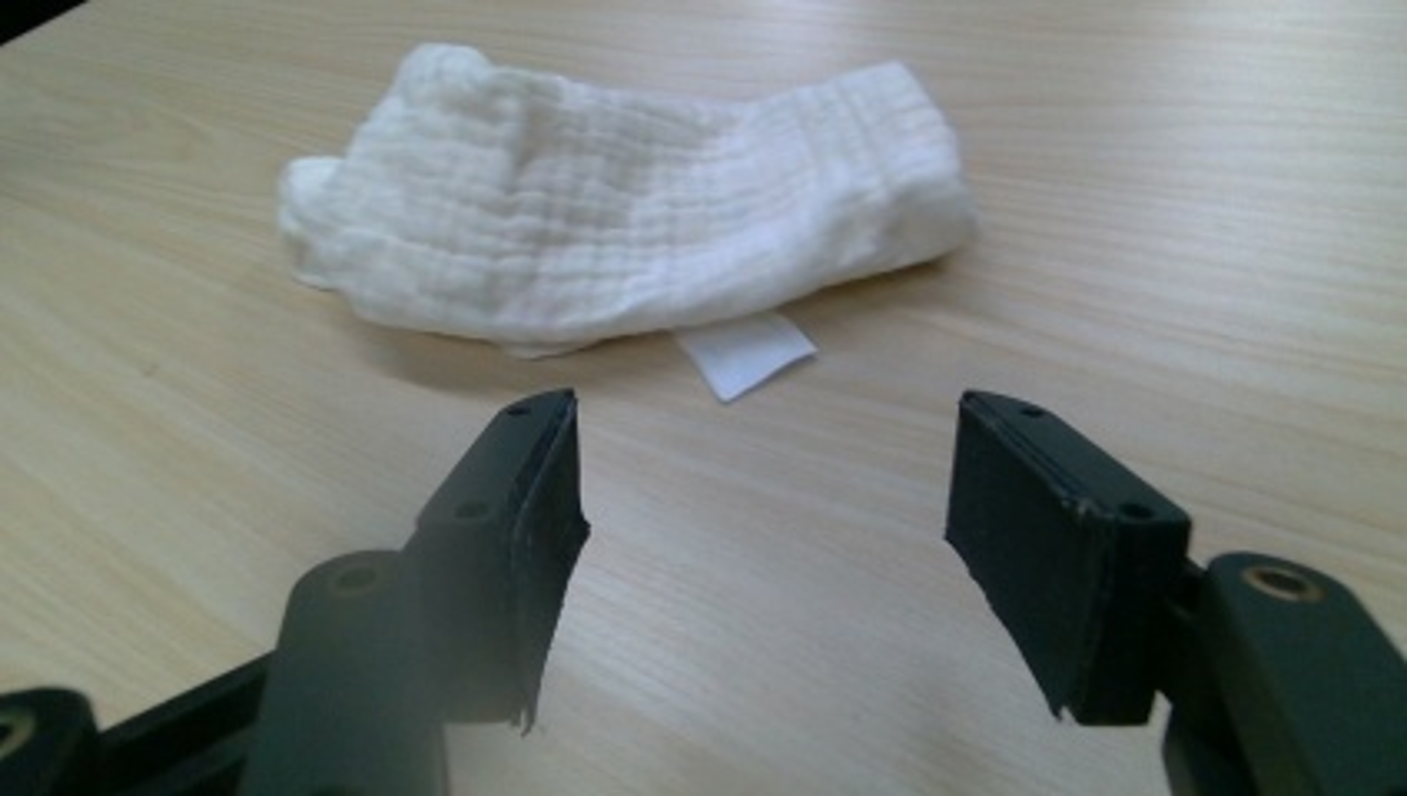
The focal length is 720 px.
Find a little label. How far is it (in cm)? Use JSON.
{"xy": [748, 356], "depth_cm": 19.2}
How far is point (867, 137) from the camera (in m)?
0.200
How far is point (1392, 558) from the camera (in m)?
0.135
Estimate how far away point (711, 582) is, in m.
0.154
